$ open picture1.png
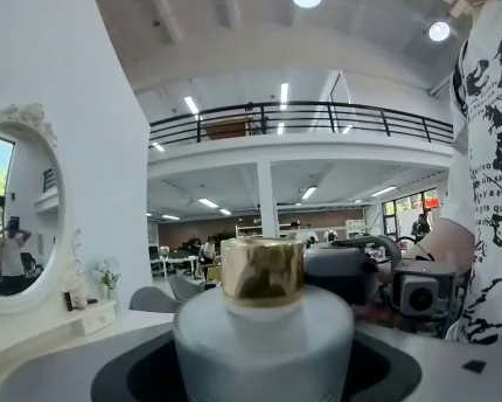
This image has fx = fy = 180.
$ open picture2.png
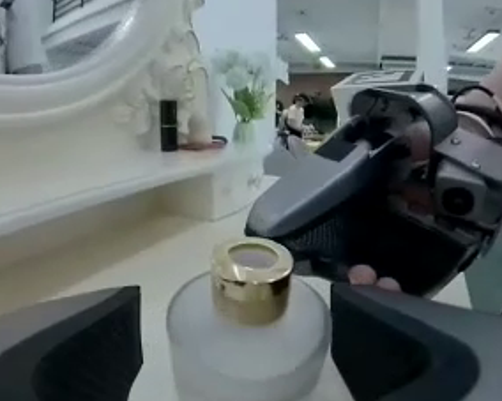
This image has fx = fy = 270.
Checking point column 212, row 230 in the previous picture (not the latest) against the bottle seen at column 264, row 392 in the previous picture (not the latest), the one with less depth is the bottle seen at column 264, row 392 in the previous picture (not the latest).
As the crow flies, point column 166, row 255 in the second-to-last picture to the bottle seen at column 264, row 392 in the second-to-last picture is 6.64 metres.
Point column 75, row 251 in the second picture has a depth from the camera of 0.27 metres.
